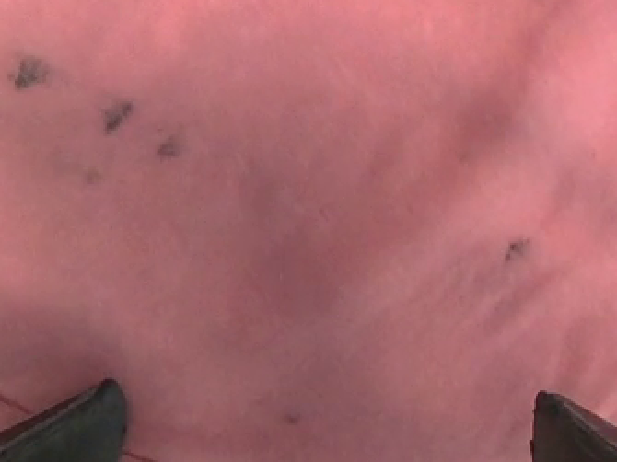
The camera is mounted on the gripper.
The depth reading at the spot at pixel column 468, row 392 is 6.6 inches.
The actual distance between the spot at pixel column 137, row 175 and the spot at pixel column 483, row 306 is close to 3.1 inches.
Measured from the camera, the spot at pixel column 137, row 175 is 5.6 inches away.
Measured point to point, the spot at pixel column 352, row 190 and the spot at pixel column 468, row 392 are 2.3 inches apart.
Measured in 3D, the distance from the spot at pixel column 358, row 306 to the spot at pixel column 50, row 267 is 2.4 inches.
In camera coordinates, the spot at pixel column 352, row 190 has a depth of 5.8 inches.
